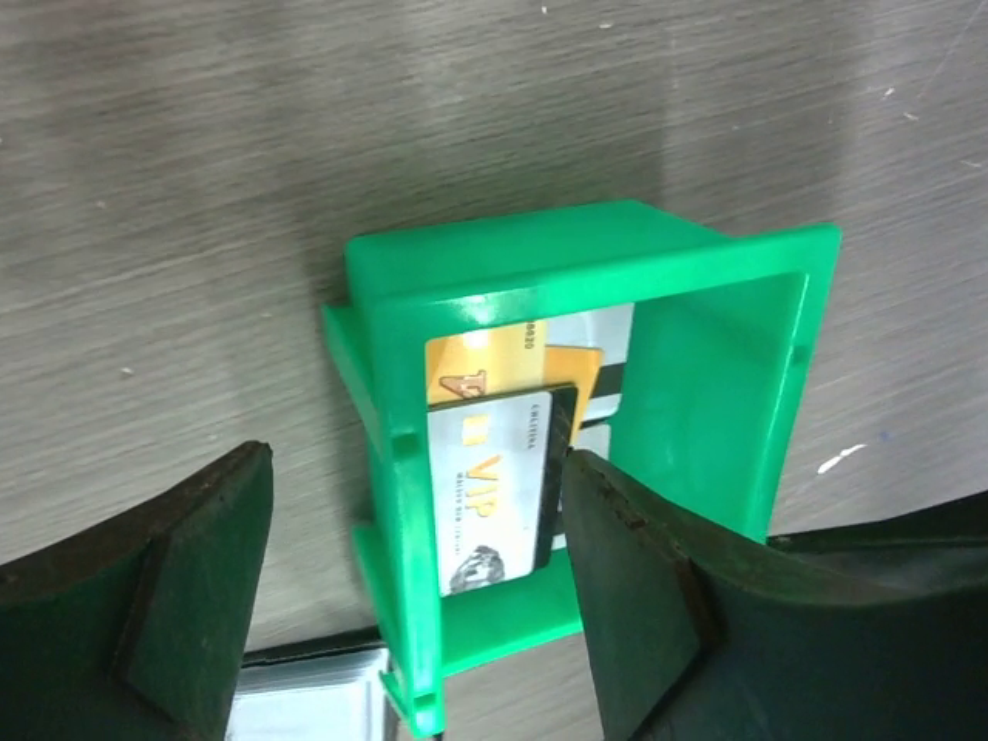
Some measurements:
Q1. When adding a border on one side to centre the green tray at 764,312, which side gets the border, left or right?
A1. right

Q2. When packing items in order from the camera's right side to its left side, would the gripper be packed after the yellow card at 573,363?
A2. yes

